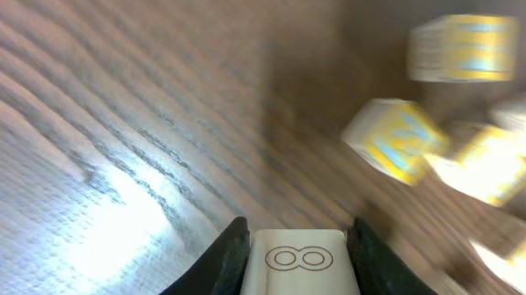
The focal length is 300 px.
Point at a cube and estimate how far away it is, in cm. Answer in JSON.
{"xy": [462, 49], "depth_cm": 14.2}
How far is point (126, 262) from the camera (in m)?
0.15
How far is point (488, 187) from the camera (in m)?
0.15
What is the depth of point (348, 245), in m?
0.09
